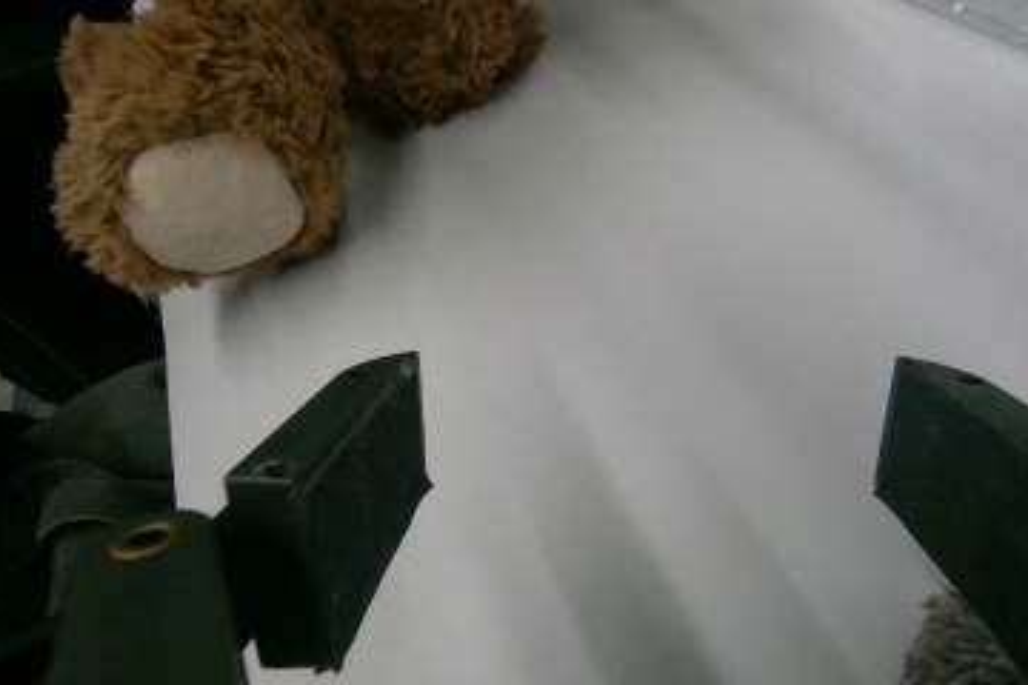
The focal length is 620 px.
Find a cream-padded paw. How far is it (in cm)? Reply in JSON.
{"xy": [215, 201], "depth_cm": 18.1}
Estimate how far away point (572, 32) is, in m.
0.271
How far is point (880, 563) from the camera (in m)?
0.126
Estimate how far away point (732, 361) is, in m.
0.161
